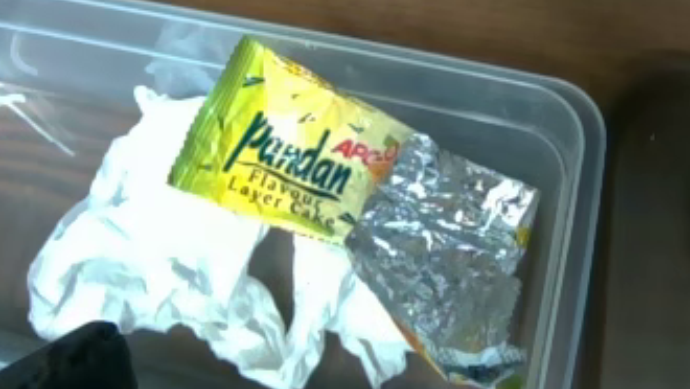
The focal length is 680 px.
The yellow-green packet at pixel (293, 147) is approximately 6.5 centimetres in width.
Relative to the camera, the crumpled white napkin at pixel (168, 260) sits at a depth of 25.5 centimetres.
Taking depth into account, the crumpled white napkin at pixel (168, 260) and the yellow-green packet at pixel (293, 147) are 6.8 centimetres apart.
